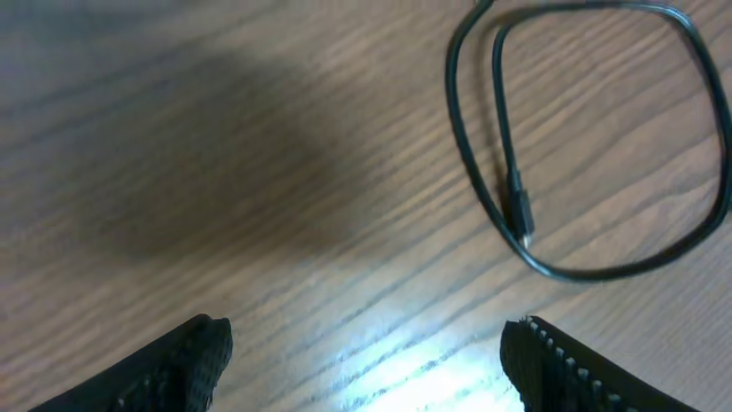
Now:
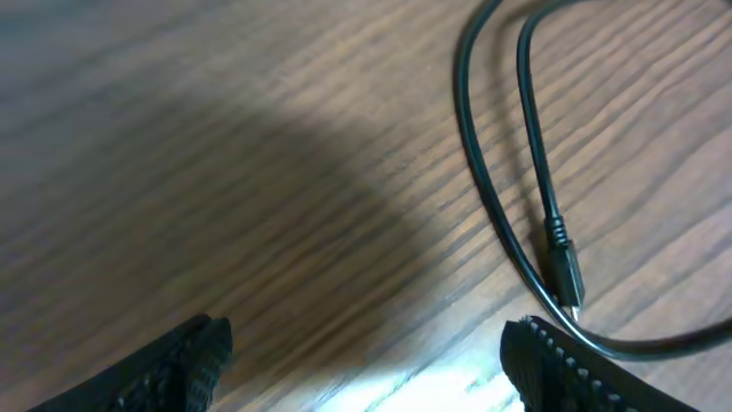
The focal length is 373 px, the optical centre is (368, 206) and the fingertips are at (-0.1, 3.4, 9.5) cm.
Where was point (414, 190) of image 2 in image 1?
[413, 149]
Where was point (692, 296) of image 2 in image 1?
[618, 240]
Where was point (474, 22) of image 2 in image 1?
[463, 27]
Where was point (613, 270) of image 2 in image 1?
[559, 217]
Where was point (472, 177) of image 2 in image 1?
[455, 141]
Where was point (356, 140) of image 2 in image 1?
[372, 109]
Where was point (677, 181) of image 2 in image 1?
[613, 154]
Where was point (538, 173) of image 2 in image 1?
[503, 141]
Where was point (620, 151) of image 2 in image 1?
[570, 129]
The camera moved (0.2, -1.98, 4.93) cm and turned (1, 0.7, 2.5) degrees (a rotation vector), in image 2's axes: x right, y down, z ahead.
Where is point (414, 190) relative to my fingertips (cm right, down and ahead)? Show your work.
Same point in image 1: (413, 149)
Lens distortion: small
With the camera's turn undone = (413, 149) rotated by (-1, -0.7, -2.5) degrees = (406, 154)
Disparity in y = 154 - 190 = -36 px
Pixels from centre = 154 - 206 = -52 px
Depth = (focal length * move down - pixels from centre * move ahead) / disparity = (373 * (-1.98) - (-52) * 4.93) / (-36) = (-738.54 - (-256.36)) / (-36) = -482.18 / (-36) = 13.4 cm
Right of the camera = (x - centre x) * depth / focal length = (414 - 368) * 13.4 / 373 = 1.7 cm
Down from the camera = (y - centre y) * depth / focal length = (190 - 206) * 13.4 / 373 = -0.6 cm
From the fingertips = (right, down, depth) - fingertips = (1.7, -0.6, 13.4) - (-0.1, 3.4, 9.5) = (1.8, -4.0, 3.9) cm
If I closed now, would that point be between the fingertips? no
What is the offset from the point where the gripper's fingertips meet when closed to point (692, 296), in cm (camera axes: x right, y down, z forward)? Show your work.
Same point in image 1: (618, 240)
Lens distortion: small
With the camera's turn undone = (618, 240) rotated by (-1, -0.7, -2.5) degrees = (613, 235)
Disparity in x = 613 - 692 = -79 px
Pixels from centre = 613 - 368 = 245 px
Depth = (focal length * move right - pixels from centre * move ahead) / disparity = (373 * 0.2 - 245 * 4.93) / (-79) = (74.6 - 1207.85) / (-79) = -1133.25 / (-79) = 14.3 cm
Right of the camera: about 12.6 cm
Down from the camera: about 3.6 cm
From the fingertips = (right, down, depth) - fingertips = (12.6, 3.6, 14.3) - (-0.1, 3.4, 9.5) = (12.7, 0.2, 4.8) cm
If I closed now, would that point be between the fingertips? no
